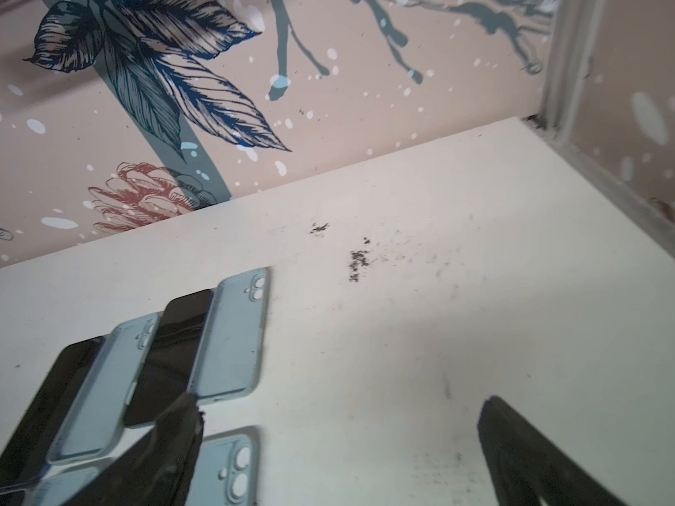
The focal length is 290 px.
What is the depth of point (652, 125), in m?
0.313
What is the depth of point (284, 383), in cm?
27.6
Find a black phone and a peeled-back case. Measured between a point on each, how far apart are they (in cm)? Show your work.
Black phone: pixel (162, 383), depth ≈ 31.3 cm
Peeled-back case: pixel (226, 364), depth ≈ 30.8 cm
Difference in the image plane ≈ 7.6 cm
Depth difference = 31.3 - 30.8 = 0.5 cm
Total distance = sqrt(difference in the image plane^2 + depth difference^2) = sqrt(7.6^2 + 0.5^2) = 7.6 cm
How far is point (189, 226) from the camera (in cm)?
52.1
